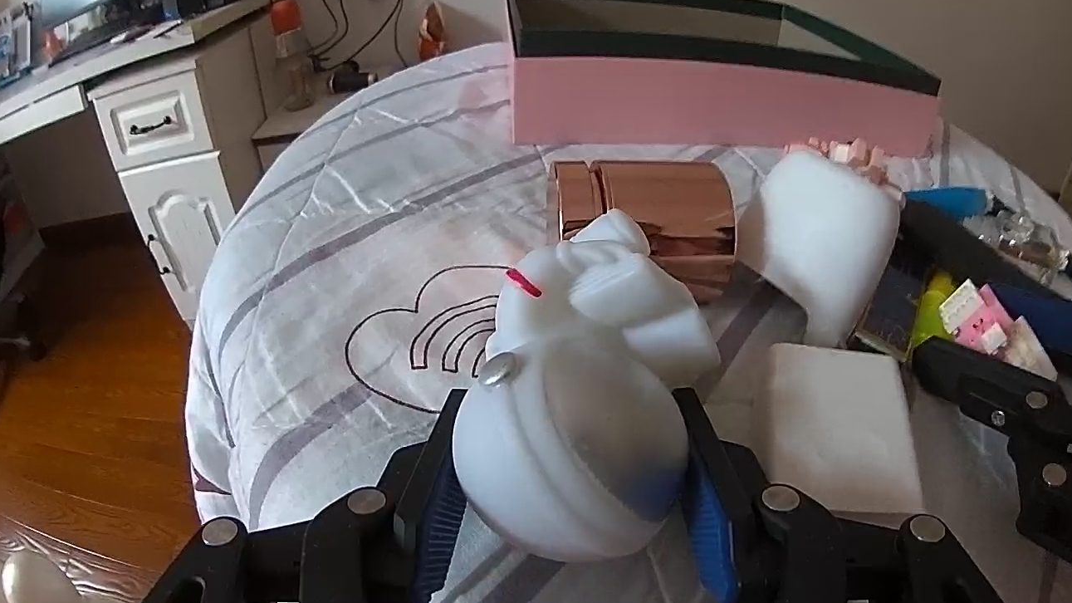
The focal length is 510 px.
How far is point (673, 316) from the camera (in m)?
0.110
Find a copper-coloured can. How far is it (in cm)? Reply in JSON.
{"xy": [683, 209], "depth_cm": 14.0}
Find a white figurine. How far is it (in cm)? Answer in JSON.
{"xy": [568, 427], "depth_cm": 8.0}
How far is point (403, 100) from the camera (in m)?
0.295
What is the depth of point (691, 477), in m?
0.088
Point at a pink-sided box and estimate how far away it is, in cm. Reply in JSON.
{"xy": [609, 63], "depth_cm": 23.4}
